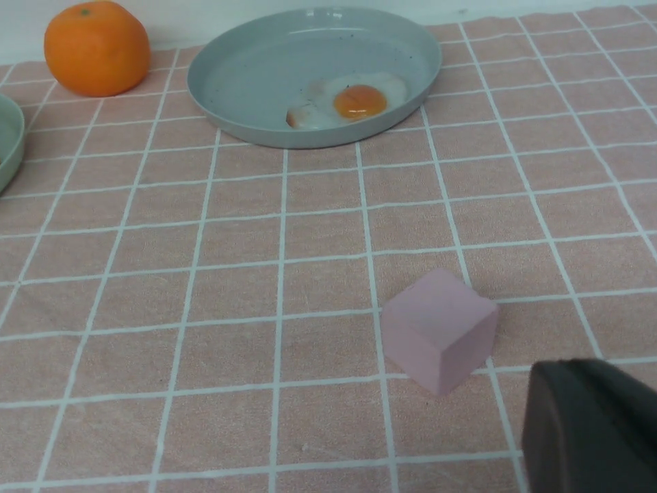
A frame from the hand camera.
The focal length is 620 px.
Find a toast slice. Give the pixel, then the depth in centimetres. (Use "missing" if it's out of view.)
missing
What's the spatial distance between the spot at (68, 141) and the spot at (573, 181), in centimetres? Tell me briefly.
~34.2 cm
